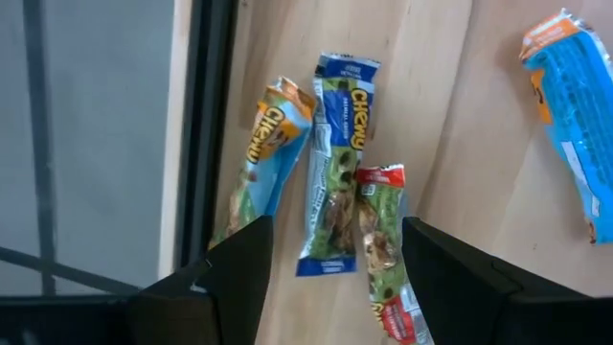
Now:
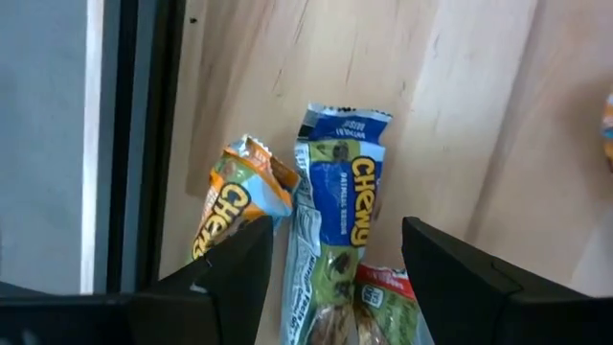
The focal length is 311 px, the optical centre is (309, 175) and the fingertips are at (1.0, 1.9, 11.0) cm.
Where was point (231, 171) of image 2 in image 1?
[271, 99]
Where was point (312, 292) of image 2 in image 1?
[326, 184]
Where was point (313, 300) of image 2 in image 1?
[327, 189]
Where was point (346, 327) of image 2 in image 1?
[350, 211]
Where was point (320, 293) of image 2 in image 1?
[331, 181]
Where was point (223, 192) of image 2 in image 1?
[267, 112]
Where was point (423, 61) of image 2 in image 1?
[400, 25]
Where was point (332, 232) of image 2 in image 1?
[338, 136]
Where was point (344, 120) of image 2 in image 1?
[346, 64]
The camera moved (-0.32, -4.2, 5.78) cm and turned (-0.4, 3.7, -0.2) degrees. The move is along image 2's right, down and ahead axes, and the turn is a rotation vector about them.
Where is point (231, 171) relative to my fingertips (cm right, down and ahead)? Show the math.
Same point in image 1: (271, 99)
Lens distortion: small
Corrected for the turn = (271, 99) rotated by (0.4, -3.7, 0.2) degrees = (251, 96)
Shift in y = 96 - 171 = -75 px
Pixels from centre = 96 - 175 = -79 px
Depth = (focal length * move down - pixels from centre * move ahead) / shift = (311 * (-4.2) - (-79) * 5.78) / (-75) = (-1306.2 - (-456.62)) / (-75) = -849.58 / (-75) = 11.3 cm
Right of the camera = (x - centre x) * depth / focal length = (231 - 309) * 11.3 / 311 = -2.8 cm
Down from the camera = (y - centre y) * depth / focal length = (171 - 175) * 11.3 / 311 = -0.1 cm
From the fingertips = (right, down, depth) - fingertips = (-2.8, -0.1, 11.3) - (1.0, 1.9, 11.0) = (-3.8, -2.0, 0.3) cm
If I closed now, would that point be between the fingertips? no
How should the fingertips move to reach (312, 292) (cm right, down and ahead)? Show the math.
Same point in image 1: (326, 184)
Lens distortion: small
Corrected for the turn = (326, 184) rotated by (0.4, -3.7, 0.2) degrees = (306, 182)
Shift in y = 182 - 292 = -110 px
Pixels from centre = 182 - 175 = 7 px
Depth = (focal length * move down - pixels from centre * move ahead) / shift = (311 * (-4.2) - 7 * 5.78) / (-110) = (-1306.2 - 40.46) / (-110) = -1346.66 / (-110) = 12.2 cm
Right of the camera = (x - centre x) * depth / focal length = (312 - 309) * 12.2 / 311 = 0.1 cm
Down from the camera = (y - centre y) * depth / focal length = (292 - 175) * 12.2 / 311 = 4.6 cm
From the fingertips = (right, down, depth) - fingertips = (0.1, 4.6, 12.2) - (1.0, 1.9, 11.0) = (-0.9, 2.7, 1.2) cm
If I closed now, would that point be between the fingertips? no
